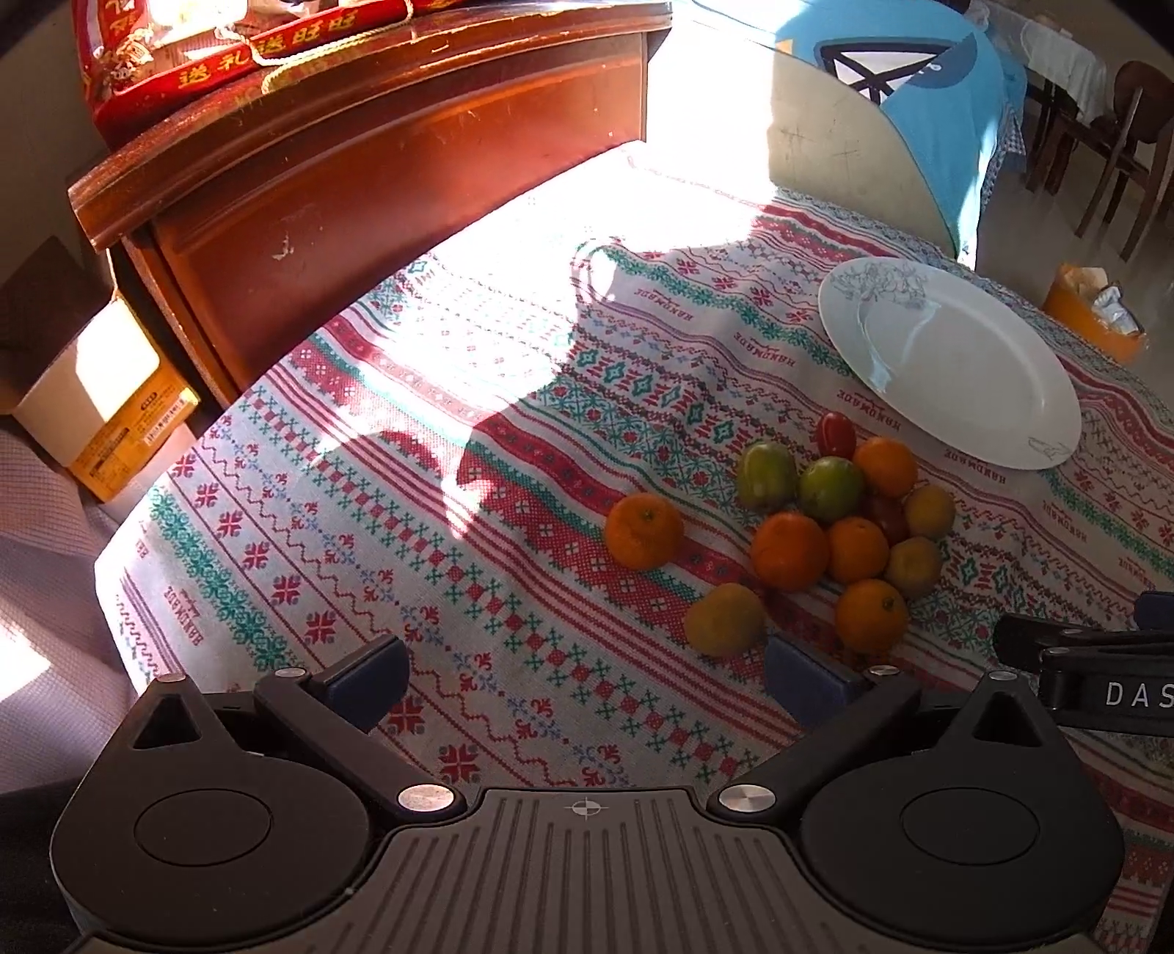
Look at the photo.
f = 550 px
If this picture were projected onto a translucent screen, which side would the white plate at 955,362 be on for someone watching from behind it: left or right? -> Left
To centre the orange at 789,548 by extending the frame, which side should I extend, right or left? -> Right
